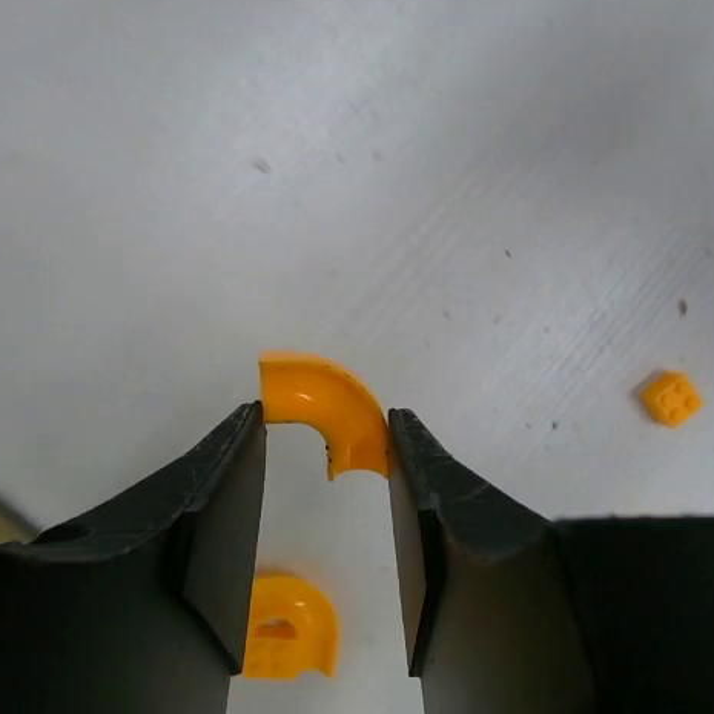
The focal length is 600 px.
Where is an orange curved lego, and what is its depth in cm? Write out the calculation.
Position in the image: (290, 641)
Edge pixels: (289, 680), (295, 577)
Size in the image = √((295 - 289)² + (680 - 577)²) = 103 px
Physical size ≈ 3.9 cm
Depth = focal length · physical size / size in the image = 600 · 3.9 / 103 = 22.7 cm
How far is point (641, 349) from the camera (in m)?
0.24
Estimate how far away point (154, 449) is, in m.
0.21
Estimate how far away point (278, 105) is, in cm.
20.5
